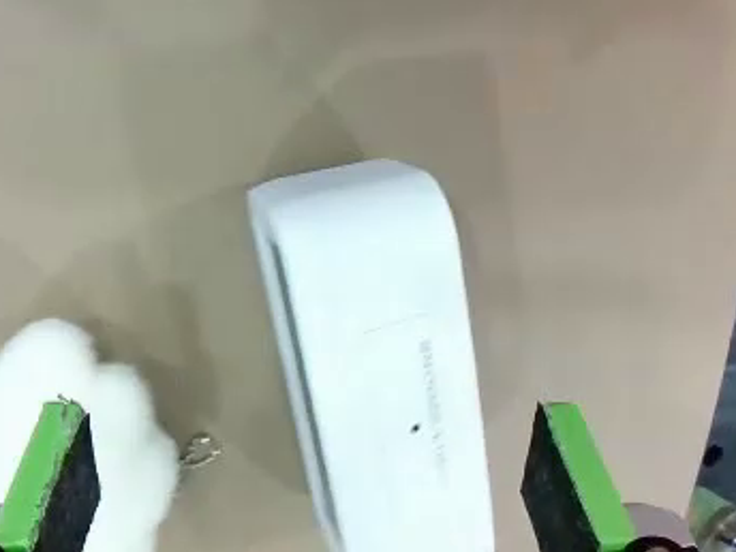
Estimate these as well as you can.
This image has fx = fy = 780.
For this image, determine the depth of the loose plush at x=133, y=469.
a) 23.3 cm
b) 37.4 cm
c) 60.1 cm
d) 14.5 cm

a

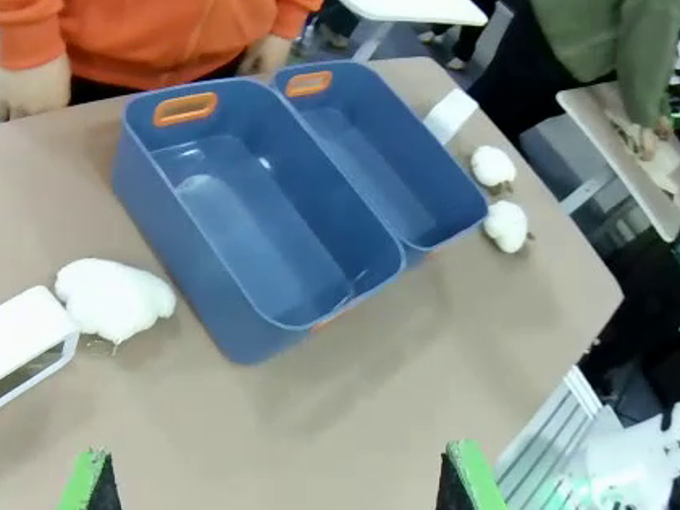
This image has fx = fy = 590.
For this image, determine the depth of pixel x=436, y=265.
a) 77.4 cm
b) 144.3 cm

a

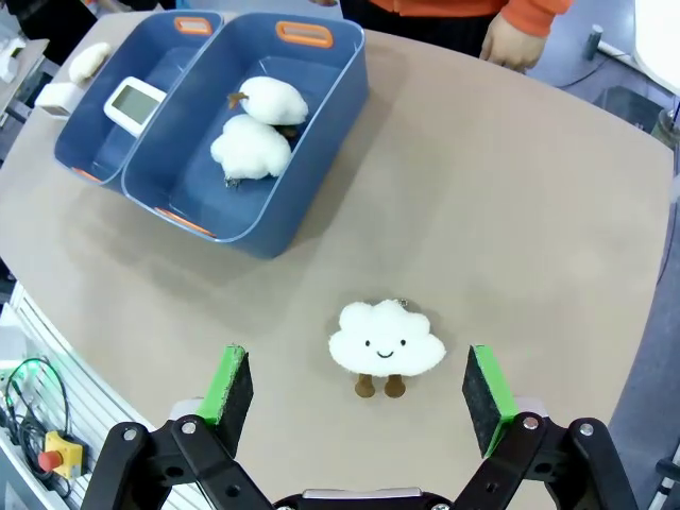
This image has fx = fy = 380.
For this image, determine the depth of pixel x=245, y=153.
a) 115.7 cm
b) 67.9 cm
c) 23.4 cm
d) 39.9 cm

d

